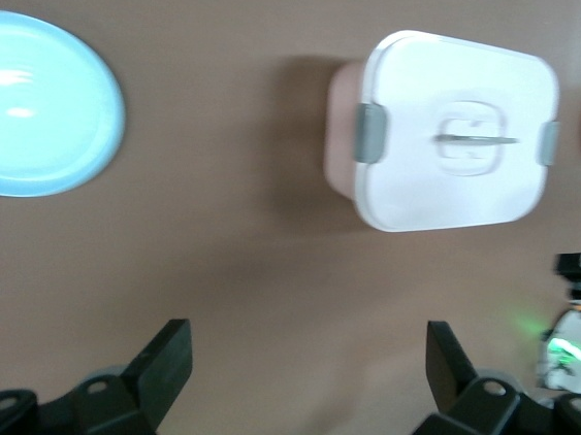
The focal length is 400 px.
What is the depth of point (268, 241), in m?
0.58
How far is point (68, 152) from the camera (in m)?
0.44
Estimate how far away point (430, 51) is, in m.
0.46
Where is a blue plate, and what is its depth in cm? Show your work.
Position in the image: (60, 95)
Endpoints: (62, 30), (62, 191)
Apparent size = 191 - 30 = 161 px
Physical size ≈ 17.0 cm
Depth = focal length × physical size / apparent size = 400 × 17.0 / 161 = 42.2 cm
